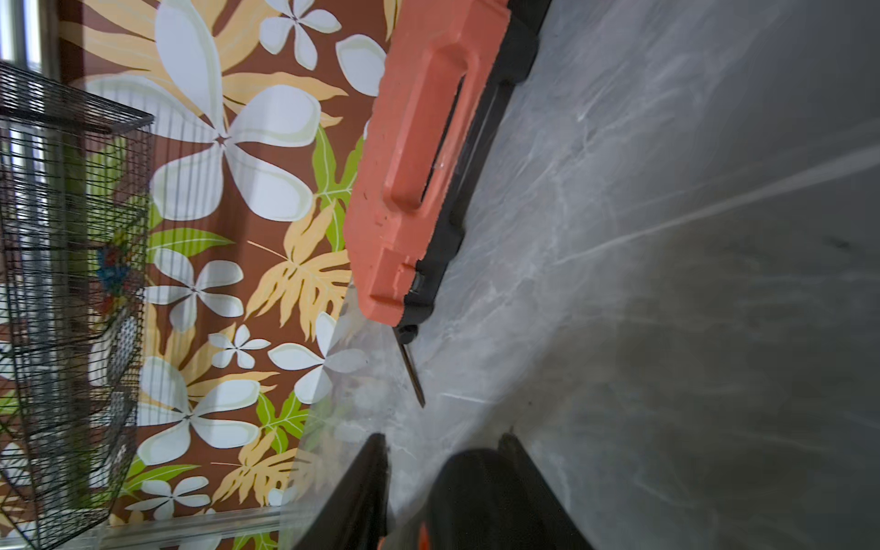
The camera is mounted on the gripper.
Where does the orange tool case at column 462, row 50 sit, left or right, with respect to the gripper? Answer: Right
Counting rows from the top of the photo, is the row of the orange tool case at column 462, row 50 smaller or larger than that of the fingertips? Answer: Smaller
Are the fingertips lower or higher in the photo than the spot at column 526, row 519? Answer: Higher
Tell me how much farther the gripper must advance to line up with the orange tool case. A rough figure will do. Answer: 6 inches
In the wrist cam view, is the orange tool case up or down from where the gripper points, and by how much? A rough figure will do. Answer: Up by 5 inches
